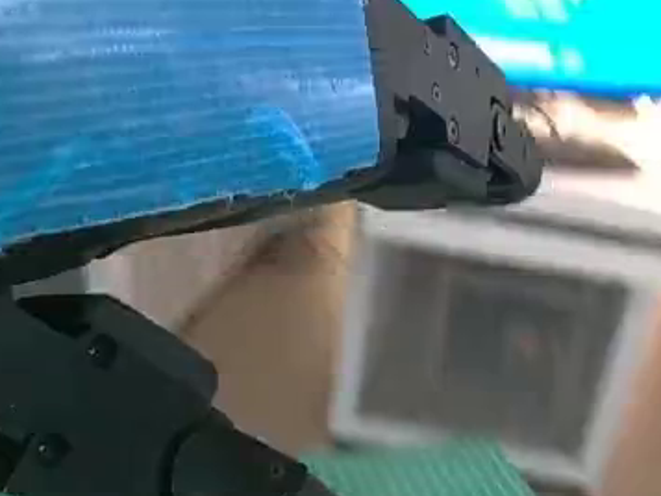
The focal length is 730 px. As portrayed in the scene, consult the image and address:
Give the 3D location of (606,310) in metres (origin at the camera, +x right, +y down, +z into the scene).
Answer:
(0.636, 0.142, 1.628)

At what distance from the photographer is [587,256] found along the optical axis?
1.25 meters

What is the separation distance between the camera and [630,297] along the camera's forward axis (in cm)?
161.1

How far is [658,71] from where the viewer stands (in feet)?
4.53

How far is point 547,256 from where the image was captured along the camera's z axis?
1262mm

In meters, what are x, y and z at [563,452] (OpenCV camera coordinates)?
(0.592, 0.518, 1.765)

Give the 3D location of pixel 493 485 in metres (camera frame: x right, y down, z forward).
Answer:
(0.106, 0.155, 0.455)

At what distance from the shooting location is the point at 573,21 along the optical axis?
1.36 meters

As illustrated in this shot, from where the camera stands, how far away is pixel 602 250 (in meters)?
1.24

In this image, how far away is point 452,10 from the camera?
53.44 inches

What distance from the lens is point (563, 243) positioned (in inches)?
49.27

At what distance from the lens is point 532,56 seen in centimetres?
138.1
